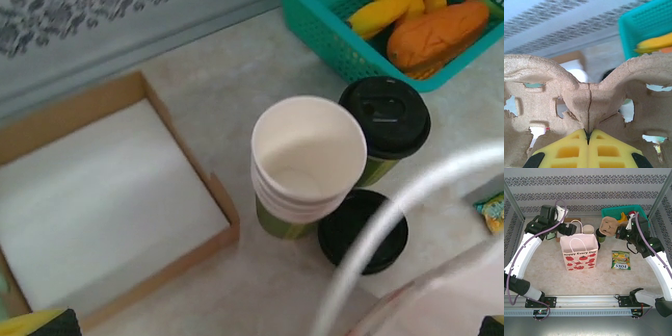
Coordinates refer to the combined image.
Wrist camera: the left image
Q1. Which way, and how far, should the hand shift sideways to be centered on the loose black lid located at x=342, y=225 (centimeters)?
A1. 6.6 cm right

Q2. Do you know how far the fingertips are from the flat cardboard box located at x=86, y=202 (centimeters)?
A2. 38.7 cm

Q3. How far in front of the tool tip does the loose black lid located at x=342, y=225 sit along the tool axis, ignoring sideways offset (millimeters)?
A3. 296 mm

